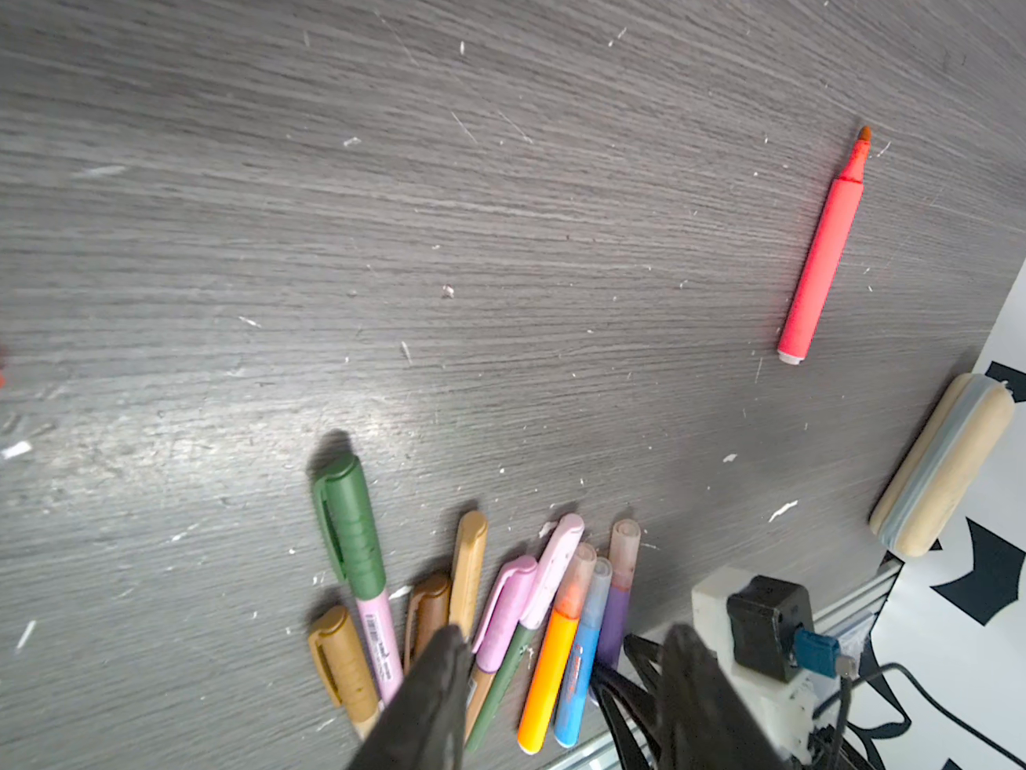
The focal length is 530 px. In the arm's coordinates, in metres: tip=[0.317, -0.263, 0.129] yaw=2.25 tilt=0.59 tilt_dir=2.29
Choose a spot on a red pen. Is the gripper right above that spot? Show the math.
Red pen: at (847, 188)
Going straight down, the gripper lands at: (365, 387)
Error right in the image ≈ 0.252 m
Error up in the image ≈ 0.043 m
Image right, in the arm's axes = (cos(yaw), sin(yaw)) = (cos(2.25), sin(2.25)) = (-0.628, 0.778)
Image up, in the arm's axes = (-sin(yaw), cos(yaw)) = (-0.778, -0.628)
Move = error right × image right + error up × image up = 0.252 × (-0.628, 0.778) + 0.043 × (-0.778, -0.628) = (-0.192, 0.169) m
Target = tip + move = (0.317, -0.263) + (-0.192, 0.169) = (0.125, -0.094) m
Distance to move = √((-0.192)² + 0.169²) = 0.256 m
Lined up (within 0.02 m)? 0.256 ≥ 0.02, so no
